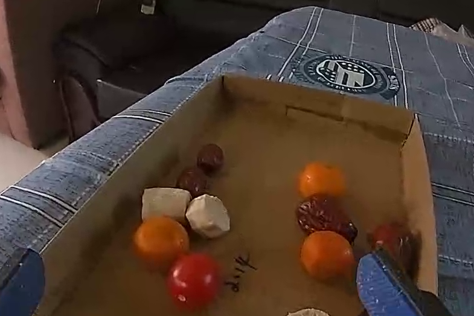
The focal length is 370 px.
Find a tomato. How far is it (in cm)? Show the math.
Pixel: (195, 274)
Edge pixels: (167, 281), (221, 281)
Span in the image = 221 - 167 = 54 px
True span ≈ 2.9 cm
Distance = focal length × true span / span in the image = 370 × 2.9 / 54 = 19.9 cm
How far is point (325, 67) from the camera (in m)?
0.489
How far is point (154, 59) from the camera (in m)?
1.465
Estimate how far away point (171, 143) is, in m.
0.305
